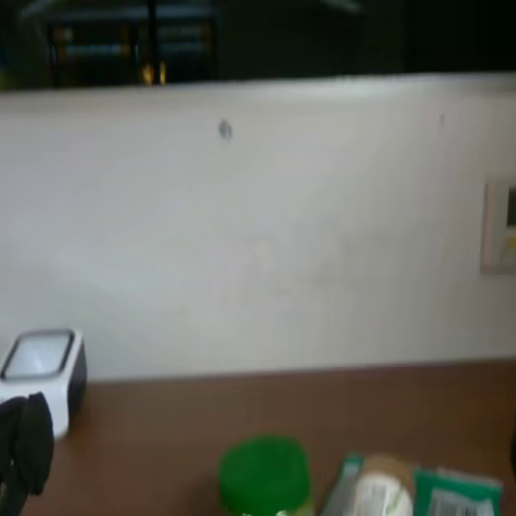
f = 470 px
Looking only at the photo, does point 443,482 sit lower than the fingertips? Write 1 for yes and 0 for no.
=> 1.
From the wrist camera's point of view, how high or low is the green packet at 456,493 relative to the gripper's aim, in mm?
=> Down: 278 millimeters.
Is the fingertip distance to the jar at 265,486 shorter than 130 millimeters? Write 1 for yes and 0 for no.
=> 0
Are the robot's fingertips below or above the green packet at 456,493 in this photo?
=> Above.
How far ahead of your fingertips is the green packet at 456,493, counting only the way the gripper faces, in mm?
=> 205 millimeters.
